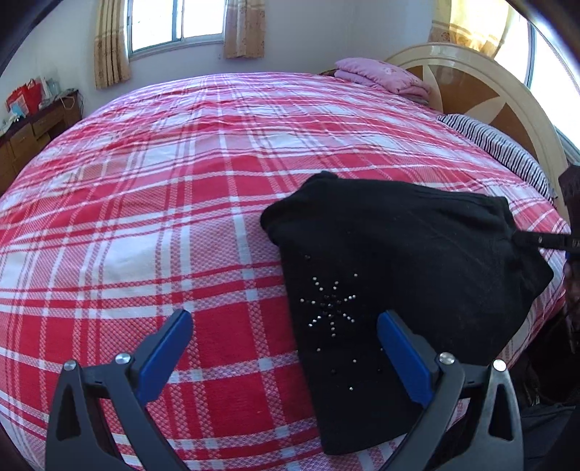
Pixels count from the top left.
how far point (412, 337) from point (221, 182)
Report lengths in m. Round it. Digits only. 0.19
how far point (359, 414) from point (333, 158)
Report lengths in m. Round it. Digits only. 0.25
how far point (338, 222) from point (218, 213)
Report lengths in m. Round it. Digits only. 0.09
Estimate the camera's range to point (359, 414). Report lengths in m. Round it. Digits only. 0.08
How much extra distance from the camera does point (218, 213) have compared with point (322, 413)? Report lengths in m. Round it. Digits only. 0.08
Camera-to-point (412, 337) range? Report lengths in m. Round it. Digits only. 0.08
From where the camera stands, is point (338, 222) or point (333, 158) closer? point (338, 222)
